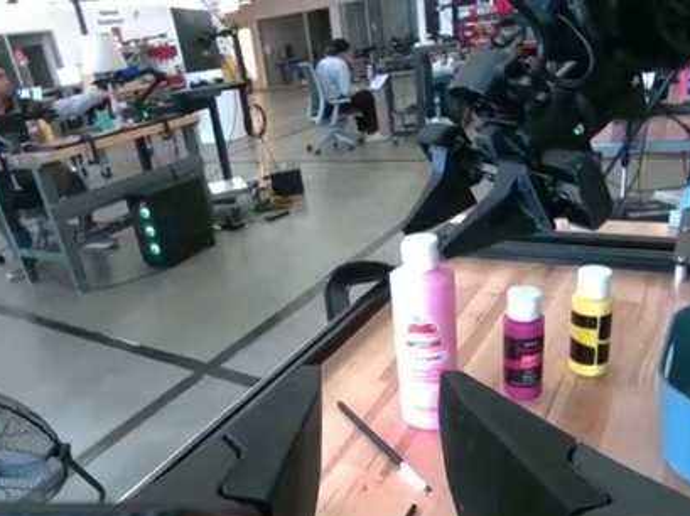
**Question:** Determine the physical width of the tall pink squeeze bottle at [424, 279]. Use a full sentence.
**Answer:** The real width of the tall pink squeeze bottle at [424, 279] is roughly 4.5 cm.

